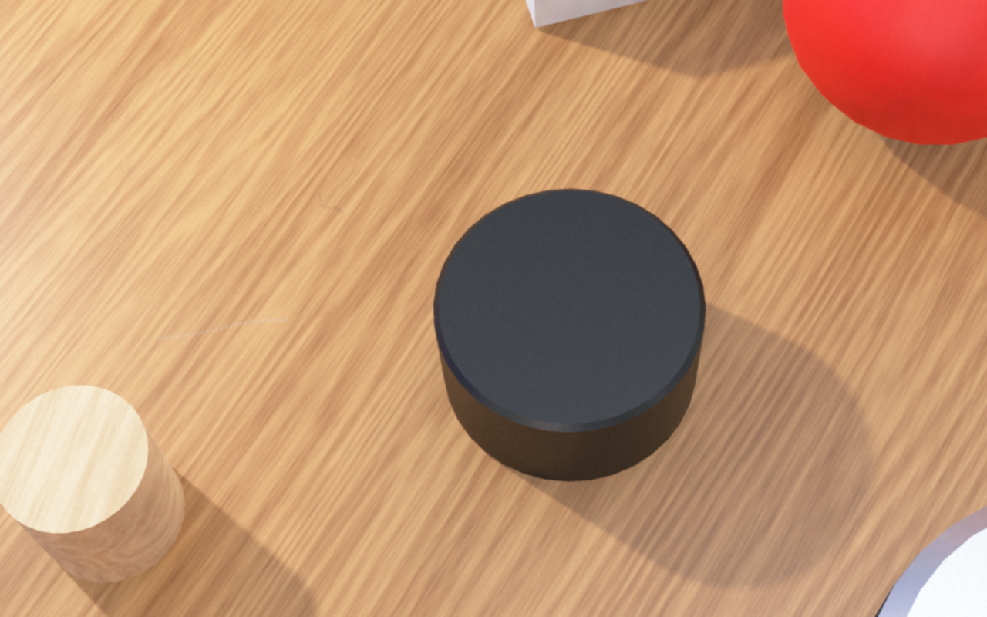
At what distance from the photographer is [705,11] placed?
361 mm

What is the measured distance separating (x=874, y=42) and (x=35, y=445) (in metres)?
0.175

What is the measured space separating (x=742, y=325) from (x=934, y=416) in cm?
4.2

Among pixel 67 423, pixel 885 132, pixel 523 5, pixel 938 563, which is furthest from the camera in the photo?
pixel 523 5

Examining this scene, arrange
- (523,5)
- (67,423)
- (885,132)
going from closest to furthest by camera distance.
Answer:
(67,423) → (885,132) → (523,5)

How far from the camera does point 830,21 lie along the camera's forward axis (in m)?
0.309

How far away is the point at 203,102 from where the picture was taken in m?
0.357

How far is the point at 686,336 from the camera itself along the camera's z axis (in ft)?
0.964

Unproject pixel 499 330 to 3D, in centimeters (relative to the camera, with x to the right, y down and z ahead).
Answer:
(0.1, 0.4, 29.6)

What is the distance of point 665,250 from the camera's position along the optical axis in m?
0.302

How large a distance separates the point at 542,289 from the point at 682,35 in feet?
0.294

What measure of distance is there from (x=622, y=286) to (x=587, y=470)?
0.037 metres

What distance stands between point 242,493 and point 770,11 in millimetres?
161

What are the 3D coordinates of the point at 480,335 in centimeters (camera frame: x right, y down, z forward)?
(-0.3, 0.5, 29.6)

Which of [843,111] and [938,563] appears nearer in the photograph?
[938,563]

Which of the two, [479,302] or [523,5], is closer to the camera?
[479,302]

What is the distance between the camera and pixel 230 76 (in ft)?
1.179

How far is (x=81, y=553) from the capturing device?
0.291m

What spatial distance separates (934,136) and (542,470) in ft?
0.340

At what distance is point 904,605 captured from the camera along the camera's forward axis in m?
0.263

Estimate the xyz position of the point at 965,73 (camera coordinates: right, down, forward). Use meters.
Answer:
(0.090, -0.045, 0.300)

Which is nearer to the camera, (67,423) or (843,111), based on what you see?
(67,423)

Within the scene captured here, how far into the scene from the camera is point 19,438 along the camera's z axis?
28.9 cm
